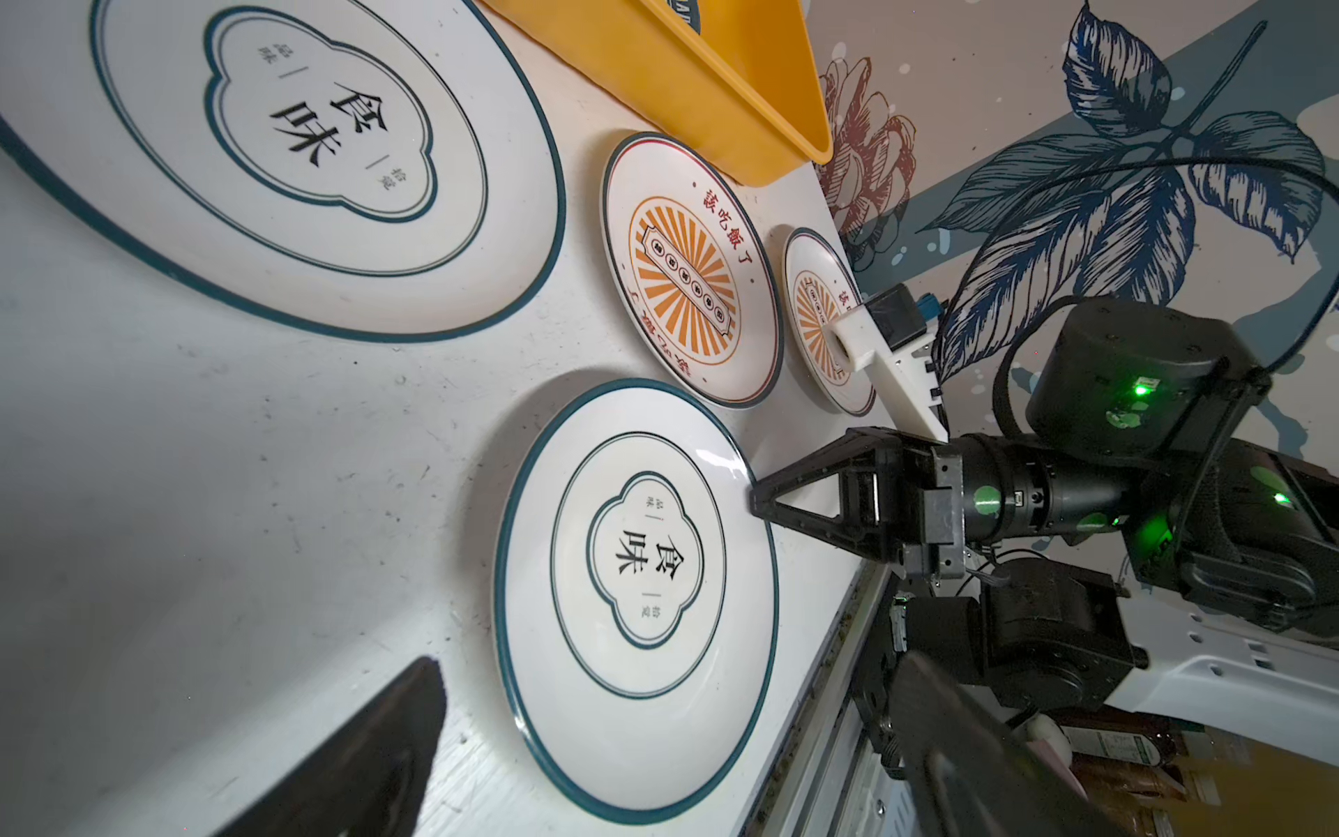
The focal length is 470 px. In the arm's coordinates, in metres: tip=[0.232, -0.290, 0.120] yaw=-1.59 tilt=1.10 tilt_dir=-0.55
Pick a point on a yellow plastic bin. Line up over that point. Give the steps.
Yellow plastic bin: pixel (722, 85)
Where the gripper would land: (441, 660)
Gap right in the image: about 0.089 m
Gap up in the image: about 0.300 m
Image right, in the arm's axes = (cos(yaw), sin(yaw)) = (cos(-1.59), sin(-1.59)) = (-0.019, -1.000)
Image up, in the arm's axes = (-sin(yaw), cos(yaw)) = (1.000, -0.019)
Move = gap right * image right + gap up * image up = 0.089 * (-0.019, -1.000) + 0.300 * (1.000, -0.019) = (0.298, -0.095) m
New position = tip + move = (0.232, -0.290) + (0.298, -0.095) = (0.530, -0.385) m
Length of the move = sqrt(0.298^2 + (-0.095)^2) = 0.313 m
Lined up before moving (within 0.02 m)? 0.313 >= 0.02, so no
